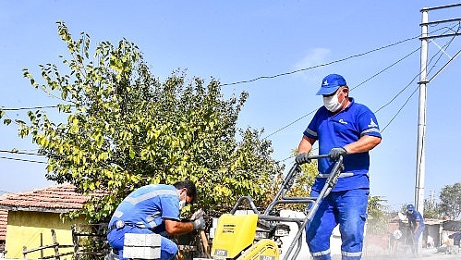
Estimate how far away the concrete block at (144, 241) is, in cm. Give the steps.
Edge pixels: (123, 239), (161, 240)
Actual size ≈ 33.4 cm
Apparent size = √((161 − 123)² + (240 − 239)²) = 38 px
Focal length ≈ 680 px
Distance from the camera = focal length × actual size ÷ apparent size = 680 × 33.4 ÷ 38 = 597.7 cm
